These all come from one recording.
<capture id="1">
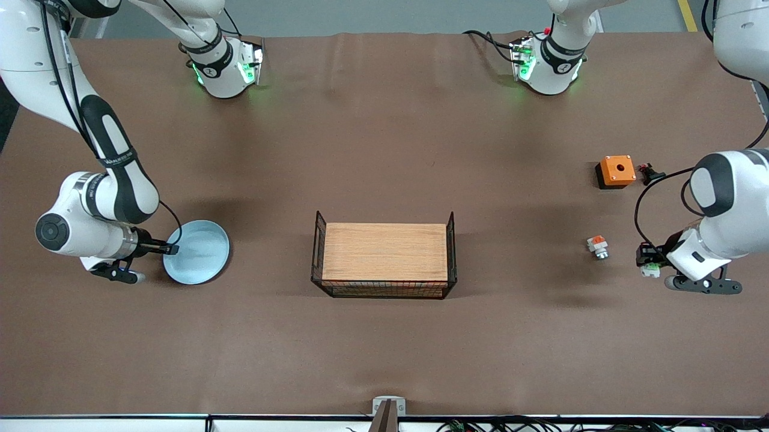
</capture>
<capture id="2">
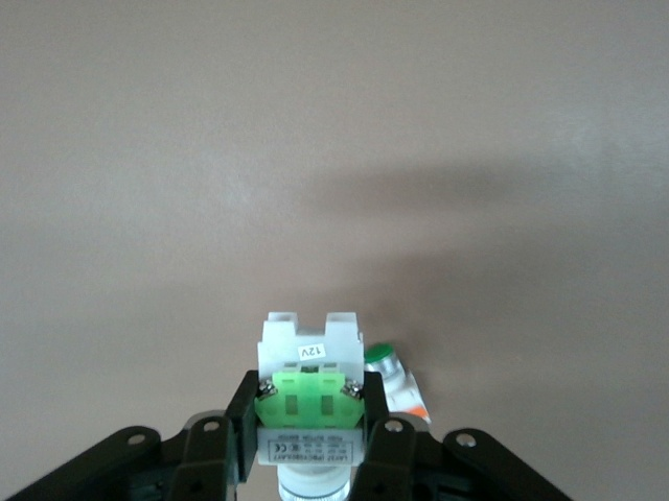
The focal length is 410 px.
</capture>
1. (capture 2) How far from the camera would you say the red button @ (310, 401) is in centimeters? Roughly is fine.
14
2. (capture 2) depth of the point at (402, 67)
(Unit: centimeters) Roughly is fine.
27
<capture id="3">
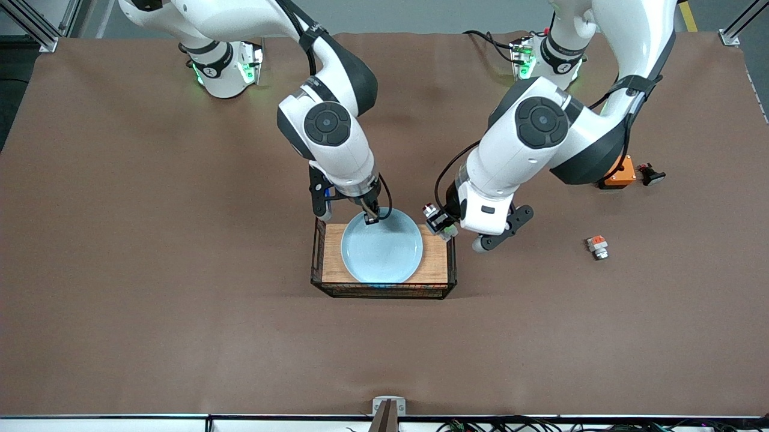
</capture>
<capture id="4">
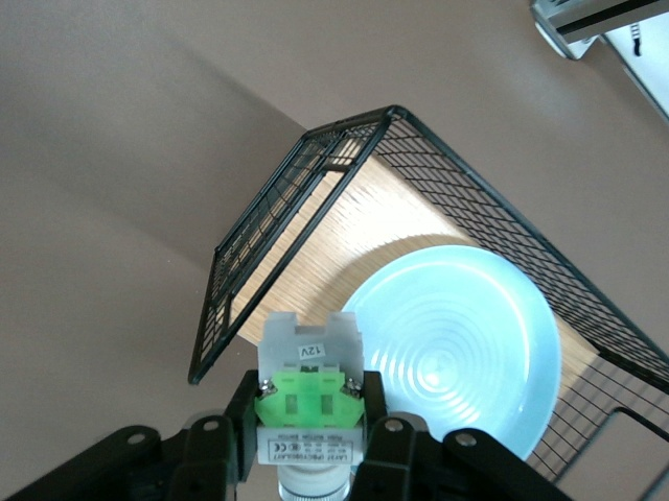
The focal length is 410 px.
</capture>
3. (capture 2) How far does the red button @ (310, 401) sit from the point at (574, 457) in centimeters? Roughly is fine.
28
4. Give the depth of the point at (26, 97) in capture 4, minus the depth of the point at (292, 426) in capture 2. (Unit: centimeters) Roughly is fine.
21
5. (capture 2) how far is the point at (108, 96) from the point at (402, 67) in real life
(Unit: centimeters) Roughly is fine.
21
